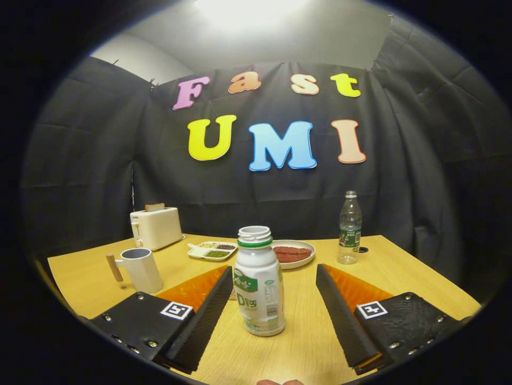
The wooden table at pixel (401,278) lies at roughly 24 centimeters from the camera.
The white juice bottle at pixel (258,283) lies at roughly 16 centimeters from the camera.
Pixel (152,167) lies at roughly 108 centimeters from the camera.
